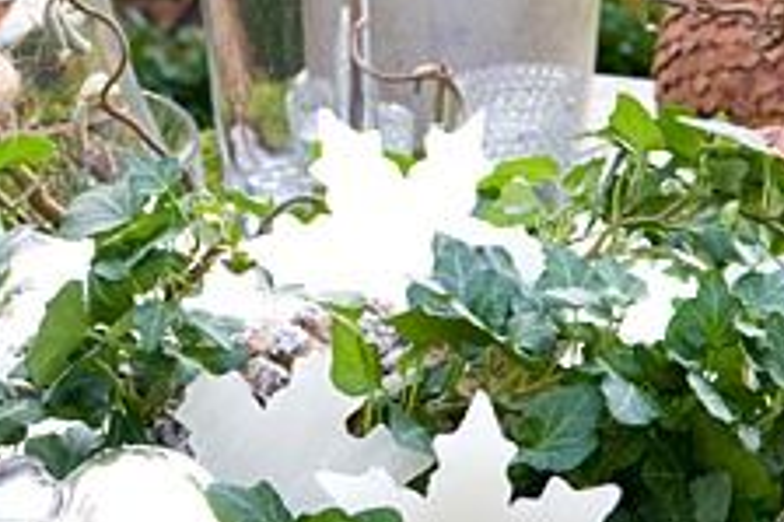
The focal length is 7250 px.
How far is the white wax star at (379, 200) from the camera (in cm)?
181.1
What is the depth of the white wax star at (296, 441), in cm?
177.4
